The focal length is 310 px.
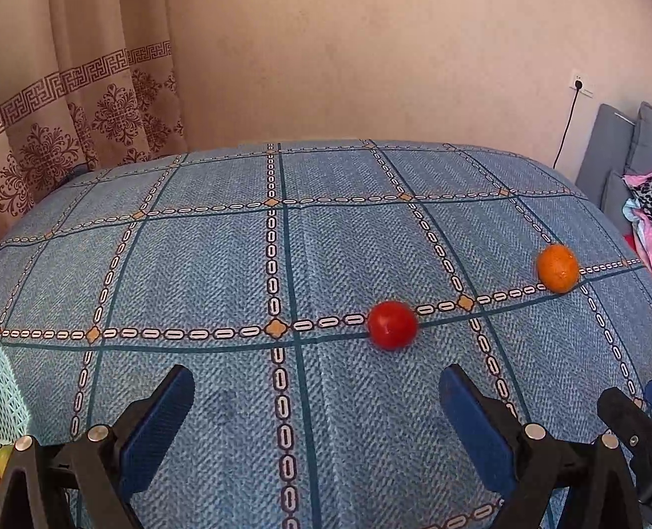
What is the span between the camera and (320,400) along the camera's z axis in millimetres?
146

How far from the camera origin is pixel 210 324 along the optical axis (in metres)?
0.174

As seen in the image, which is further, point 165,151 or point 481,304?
point 165,151

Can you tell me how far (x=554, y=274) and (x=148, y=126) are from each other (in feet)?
3.381

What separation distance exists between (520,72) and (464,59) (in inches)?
9.61

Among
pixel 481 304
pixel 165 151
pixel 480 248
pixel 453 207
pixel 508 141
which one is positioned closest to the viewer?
pixel 481 304

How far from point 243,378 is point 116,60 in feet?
2.126

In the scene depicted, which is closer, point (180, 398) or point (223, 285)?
point (180, 398)

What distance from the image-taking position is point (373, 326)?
0.537 feet

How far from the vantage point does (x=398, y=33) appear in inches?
28.78

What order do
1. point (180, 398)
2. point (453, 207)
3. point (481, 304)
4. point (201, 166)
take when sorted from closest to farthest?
point (180, 398), point (481, 304), point (453, 207), point (201, 166)

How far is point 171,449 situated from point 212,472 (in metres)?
0.025

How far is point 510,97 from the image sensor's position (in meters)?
0.859

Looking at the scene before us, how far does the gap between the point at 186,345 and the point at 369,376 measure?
0.107 meters

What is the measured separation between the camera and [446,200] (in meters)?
0.283

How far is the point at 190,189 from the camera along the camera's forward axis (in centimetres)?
28.2

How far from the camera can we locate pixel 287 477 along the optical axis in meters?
0.116

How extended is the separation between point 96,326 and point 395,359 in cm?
19.4

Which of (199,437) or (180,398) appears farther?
(199,437)

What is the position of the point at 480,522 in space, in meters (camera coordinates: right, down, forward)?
(0.078, 0.123, 0.095)

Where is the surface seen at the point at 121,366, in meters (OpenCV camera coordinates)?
(-0.120, 0.059, 0.144)

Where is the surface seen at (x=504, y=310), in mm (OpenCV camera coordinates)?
(126, 31, 188)

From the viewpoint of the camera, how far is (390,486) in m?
0.114
